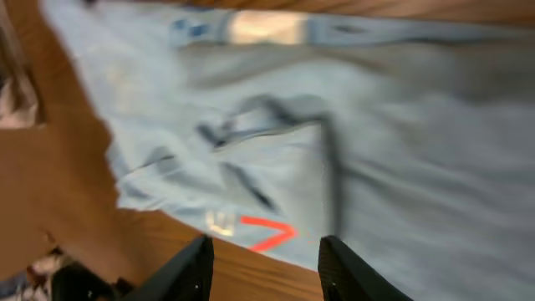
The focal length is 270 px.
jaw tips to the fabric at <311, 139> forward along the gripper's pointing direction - 8.0 cm
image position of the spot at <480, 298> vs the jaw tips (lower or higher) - lower
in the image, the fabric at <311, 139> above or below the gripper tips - above
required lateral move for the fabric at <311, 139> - right
